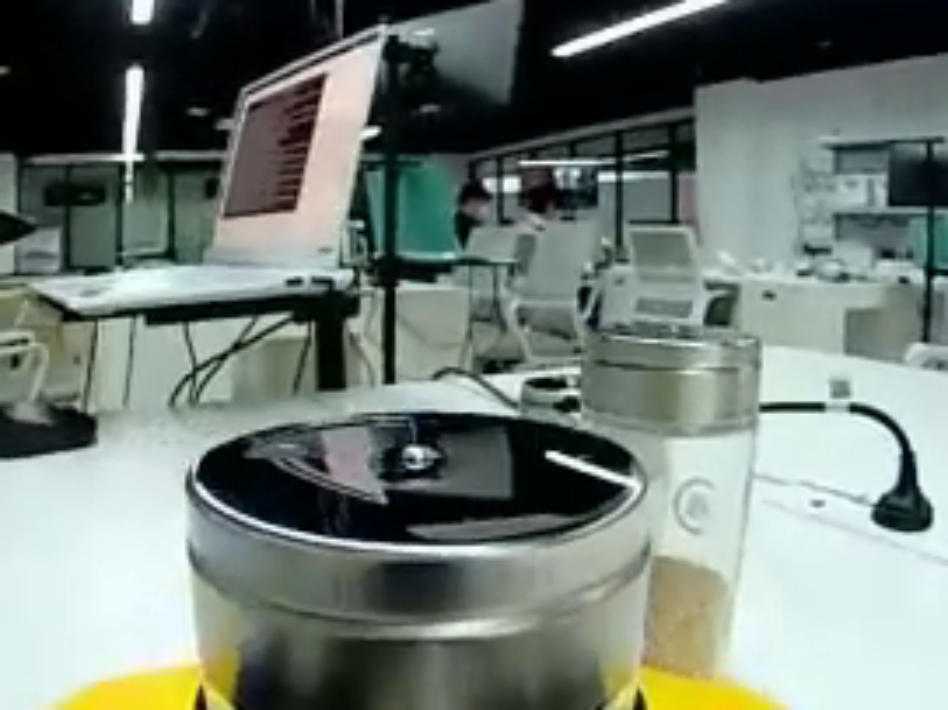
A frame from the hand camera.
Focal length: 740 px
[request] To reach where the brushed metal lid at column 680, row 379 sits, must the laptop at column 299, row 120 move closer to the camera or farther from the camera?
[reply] closer
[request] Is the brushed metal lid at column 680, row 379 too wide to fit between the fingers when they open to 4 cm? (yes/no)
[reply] no
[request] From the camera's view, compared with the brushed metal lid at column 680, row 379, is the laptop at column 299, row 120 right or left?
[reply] left
